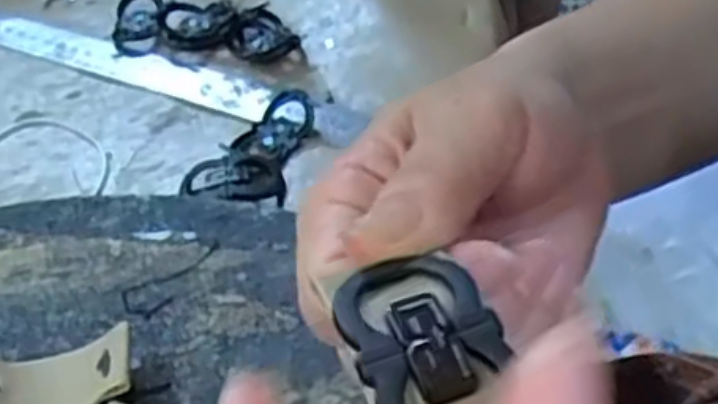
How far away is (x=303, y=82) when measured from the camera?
49.6cm

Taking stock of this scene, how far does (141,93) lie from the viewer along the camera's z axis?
498 mm

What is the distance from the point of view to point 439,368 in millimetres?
170

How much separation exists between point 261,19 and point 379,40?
6.6 cm

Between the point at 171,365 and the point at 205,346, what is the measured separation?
0.014 m

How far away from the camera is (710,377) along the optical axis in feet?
1.369

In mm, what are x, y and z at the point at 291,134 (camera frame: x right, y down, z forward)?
(-32, -33, 467)

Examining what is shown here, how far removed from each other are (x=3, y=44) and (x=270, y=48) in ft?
0.477

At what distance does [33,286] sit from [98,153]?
0.094 m

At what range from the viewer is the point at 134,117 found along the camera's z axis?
0.486 metres

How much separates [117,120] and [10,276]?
114 mm

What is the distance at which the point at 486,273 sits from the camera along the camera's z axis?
0.197 m

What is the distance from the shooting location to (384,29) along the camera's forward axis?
518mm

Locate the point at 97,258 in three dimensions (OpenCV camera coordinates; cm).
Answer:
(-10.6, 2.2, 40.2)

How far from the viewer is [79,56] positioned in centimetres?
51.8

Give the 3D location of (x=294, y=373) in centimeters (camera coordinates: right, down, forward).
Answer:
(-2.3, 6.1, 35.5)

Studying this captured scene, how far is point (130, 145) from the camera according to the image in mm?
472

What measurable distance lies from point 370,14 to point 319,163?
0.110m
